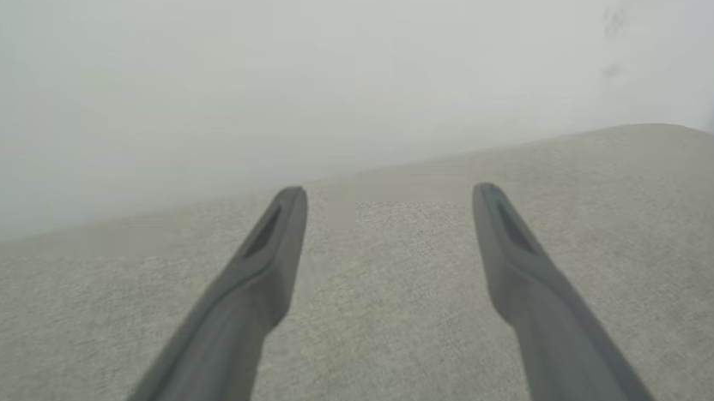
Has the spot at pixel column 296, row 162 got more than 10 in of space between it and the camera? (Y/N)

Y

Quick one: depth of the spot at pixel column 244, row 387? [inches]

It's about 2.9 in away.

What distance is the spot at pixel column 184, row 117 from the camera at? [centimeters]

Roughly 47.3 cm.

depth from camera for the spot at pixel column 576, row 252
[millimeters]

Approximately 274 mm.

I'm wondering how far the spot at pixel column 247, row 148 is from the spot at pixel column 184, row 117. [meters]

Approximately 0.075 m.

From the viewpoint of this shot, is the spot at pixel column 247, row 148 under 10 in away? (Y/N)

N

